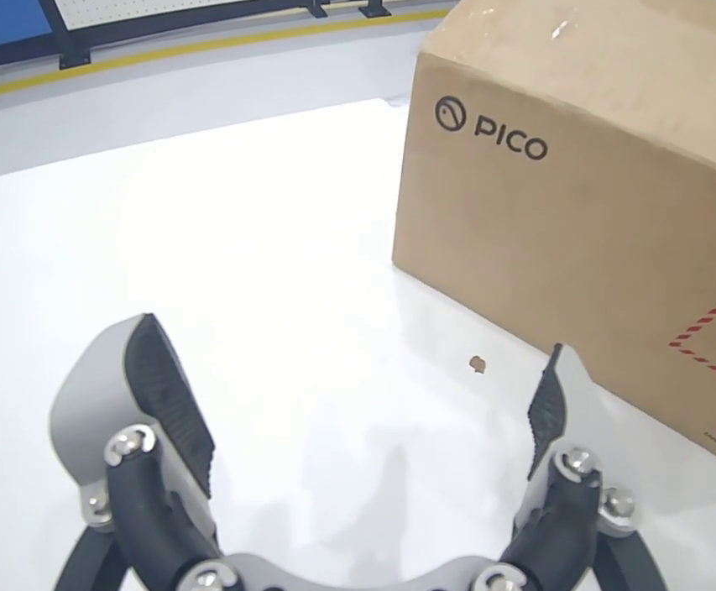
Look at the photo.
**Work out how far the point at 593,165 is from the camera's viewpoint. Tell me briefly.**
The camera is separated from the point at 593,165 by 189mm.

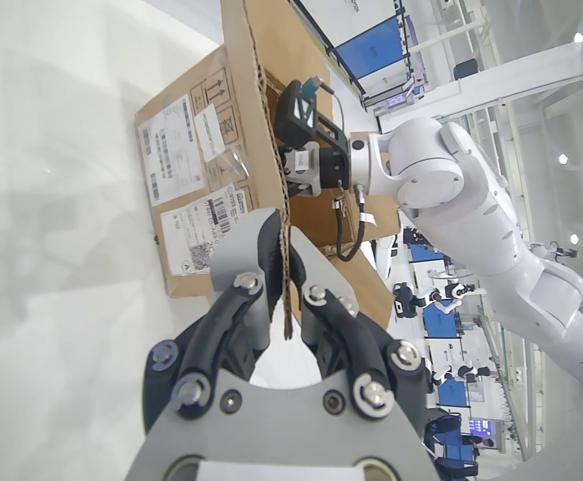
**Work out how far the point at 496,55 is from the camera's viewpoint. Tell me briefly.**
The camera is separated from the point at 496,55 by 5136mm.

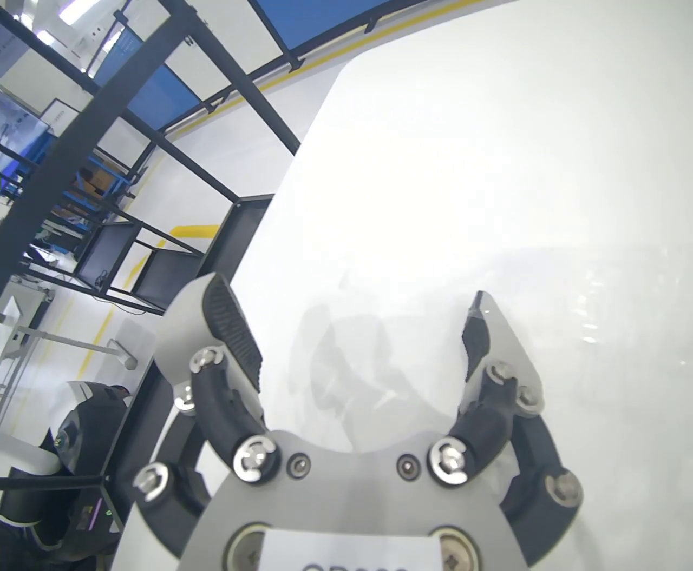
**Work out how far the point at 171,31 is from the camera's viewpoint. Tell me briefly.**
The camera is separated from the point at 171,31 by 278mm.

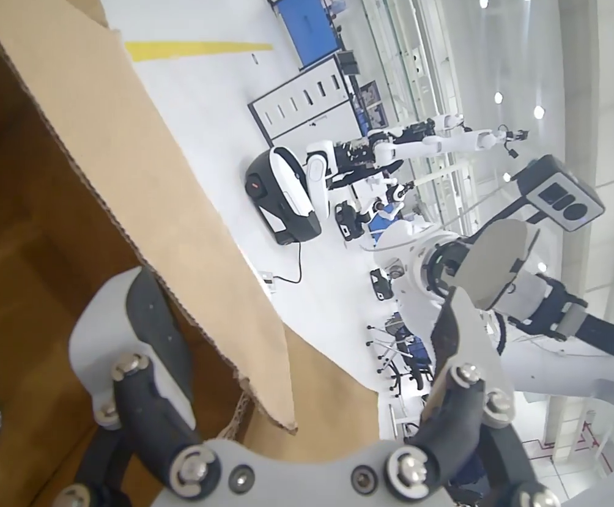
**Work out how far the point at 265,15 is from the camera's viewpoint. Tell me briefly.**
The camera is separated from the point at 265,15 by 5100mm.

